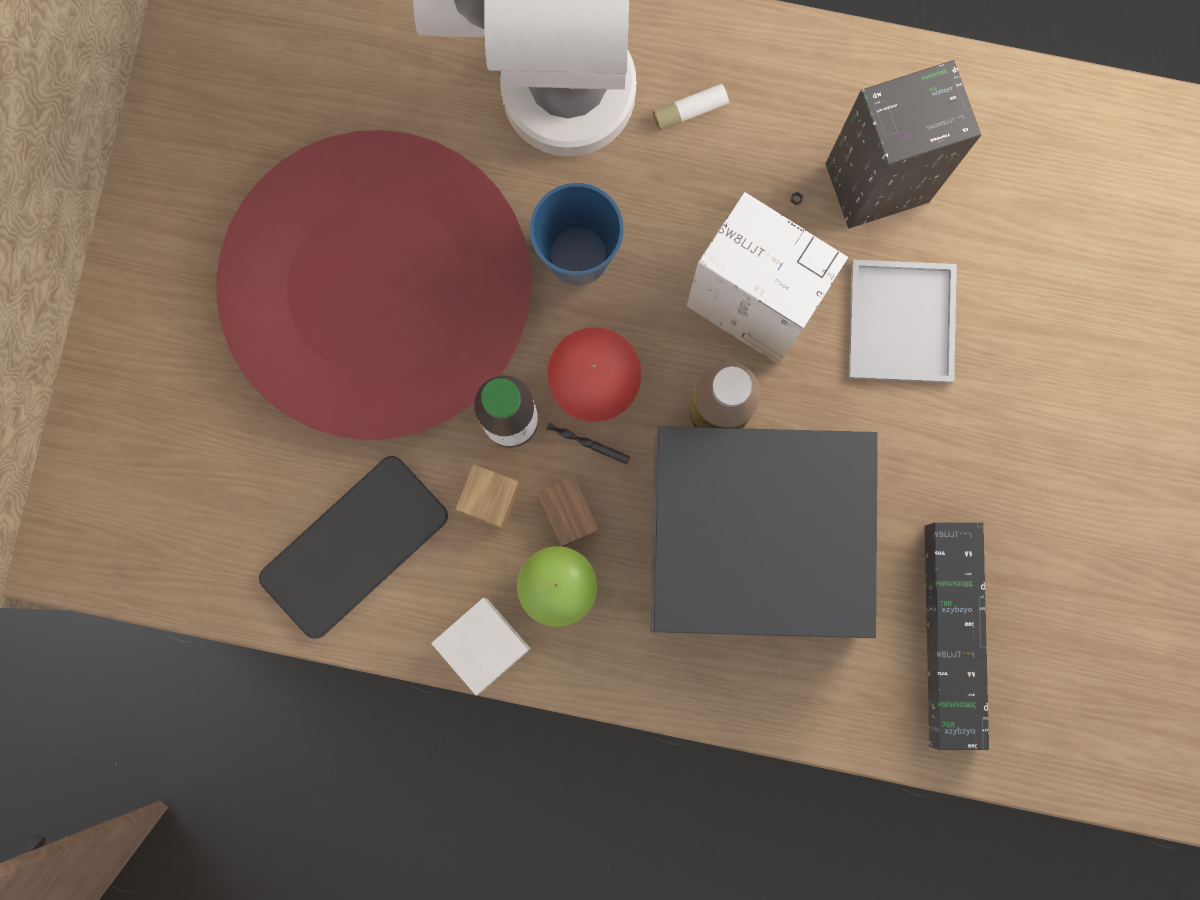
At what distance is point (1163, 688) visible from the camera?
1379 millimetres

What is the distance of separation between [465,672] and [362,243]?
384mm

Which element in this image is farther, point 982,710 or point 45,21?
point 982,710

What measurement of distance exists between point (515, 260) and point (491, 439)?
15.5cm

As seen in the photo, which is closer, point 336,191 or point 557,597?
point 557,597

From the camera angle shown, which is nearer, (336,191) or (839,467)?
(839,467)

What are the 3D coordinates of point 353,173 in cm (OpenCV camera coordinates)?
(-21.4, -24.0, 141.6)

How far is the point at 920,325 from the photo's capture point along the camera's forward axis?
1.410 m

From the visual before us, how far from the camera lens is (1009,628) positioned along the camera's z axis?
1.385m

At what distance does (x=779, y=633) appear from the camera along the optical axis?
1289 millimetres

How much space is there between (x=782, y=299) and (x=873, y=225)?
223 millimetres

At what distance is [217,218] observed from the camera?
142.3cm

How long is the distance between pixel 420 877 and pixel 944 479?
102.0 centimetres

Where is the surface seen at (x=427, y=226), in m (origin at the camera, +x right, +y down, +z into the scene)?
(-0.150, -0.194, 1.418)

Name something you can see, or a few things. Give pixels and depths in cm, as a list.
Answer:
- box [901, 143]: 122.6 cm
- bottle [506, 411]: 126.3 cm

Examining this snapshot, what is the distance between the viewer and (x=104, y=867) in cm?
197.5

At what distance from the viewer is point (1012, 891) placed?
6.877 feet

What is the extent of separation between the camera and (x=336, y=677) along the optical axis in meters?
2.126
